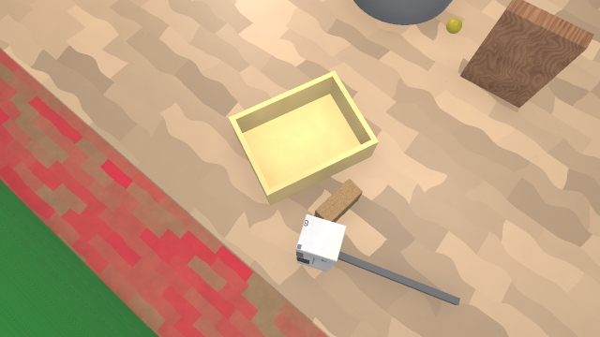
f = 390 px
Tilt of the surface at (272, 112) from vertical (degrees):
0
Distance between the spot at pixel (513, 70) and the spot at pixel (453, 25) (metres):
0.145
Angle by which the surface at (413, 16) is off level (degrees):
80
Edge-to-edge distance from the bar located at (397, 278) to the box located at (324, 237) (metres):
0.008
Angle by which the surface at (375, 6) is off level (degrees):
81
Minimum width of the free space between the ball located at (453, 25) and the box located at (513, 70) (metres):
0.063
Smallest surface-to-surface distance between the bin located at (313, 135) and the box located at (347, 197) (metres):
0.028
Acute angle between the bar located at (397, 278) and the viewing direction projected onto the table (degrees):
68
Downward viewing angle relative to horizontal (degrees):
71
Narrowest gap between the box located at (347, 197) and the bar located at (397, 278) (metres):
0.037
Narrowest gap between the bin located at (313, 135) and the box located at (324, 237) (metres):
0.068
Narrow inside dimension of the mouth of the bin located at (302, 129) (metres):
0.121
